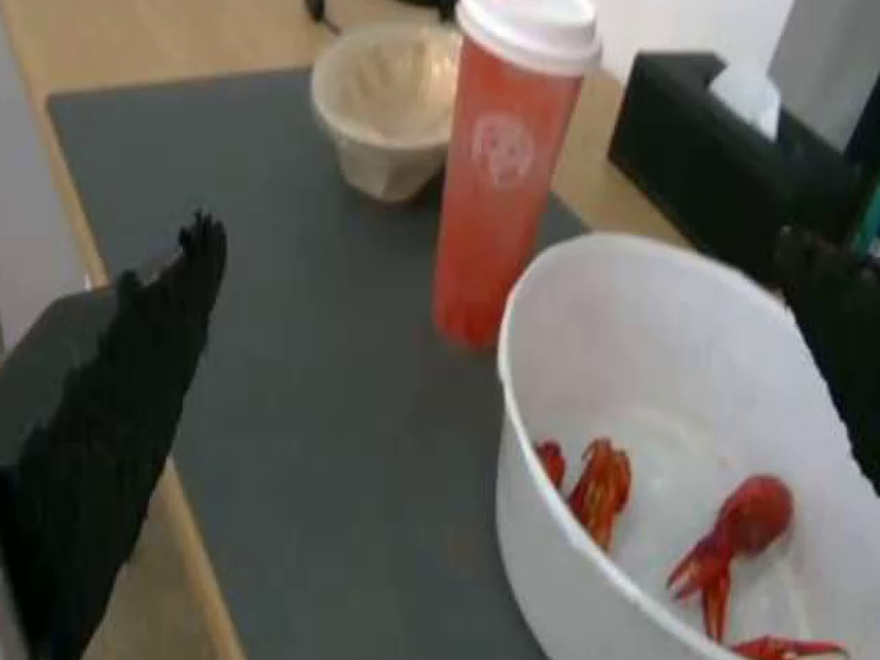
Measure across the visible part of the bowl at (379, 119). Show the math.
Actual size ~ 15.0 cm
Edge pixels: (372, 196), (389, 25)
Size in the image = sqrt((389 - 372)**2 + (196 - 25)**2) = 172 px
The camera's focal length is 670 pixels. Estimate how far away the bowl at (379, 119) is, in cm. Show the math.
Depth = focal length * actual size / size in the image = 670 * 15.0 / 172 = 58.4 cm
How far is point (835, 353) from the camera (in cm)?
10.8
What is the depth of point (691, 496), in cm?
43.7
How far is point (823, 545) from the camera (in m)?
0.388
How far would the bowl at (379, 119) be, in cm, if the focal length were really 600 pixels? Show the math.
Depth = focal length * actual size / size in the image = 600 * 15.0 / 172 = 52.3 cm
